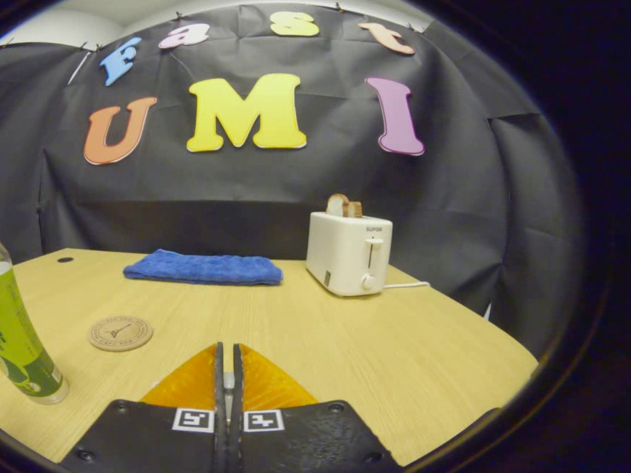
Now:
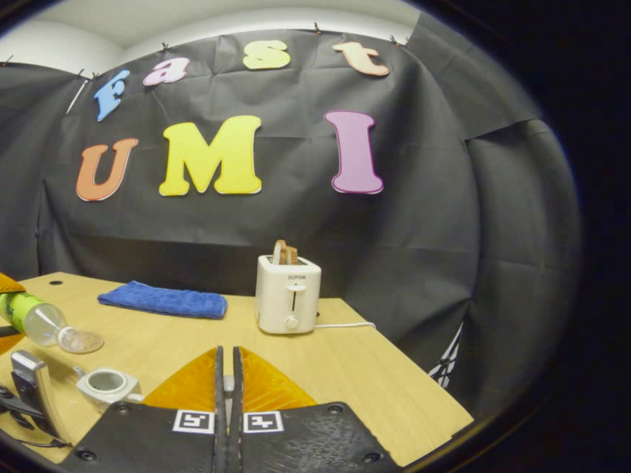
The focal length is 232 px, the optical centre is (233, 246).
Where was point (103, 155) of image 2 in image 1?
[115, 116]
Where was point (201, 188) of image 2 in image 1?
[237, 142]
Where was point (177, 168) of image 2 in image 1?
[207, 122]
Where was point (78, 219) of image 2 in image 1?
[87, 185]
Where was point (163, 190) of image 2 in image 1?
[192, 146]
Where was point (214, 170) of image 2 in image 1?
[252, 124]
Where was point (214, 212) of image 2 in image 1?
[254, 167]
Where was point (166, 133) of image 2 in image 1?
[192, 89]
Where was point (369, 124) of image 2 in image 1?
[406, 92]
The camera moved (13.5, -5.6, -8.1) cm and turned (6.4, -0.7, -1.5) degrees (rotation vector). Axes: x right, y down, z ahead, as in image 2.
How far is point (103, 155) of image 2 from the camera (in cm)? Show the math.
Match in image 1: (115, 116)
Lens distortion: too large to triangulate
Depth ≈ 82.1 cm
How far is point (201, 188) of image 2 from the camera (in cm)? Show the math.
Match in image 1: (237, 142)
Lens distortion: too large to triangulate
Depth ≈ 73.4 cm
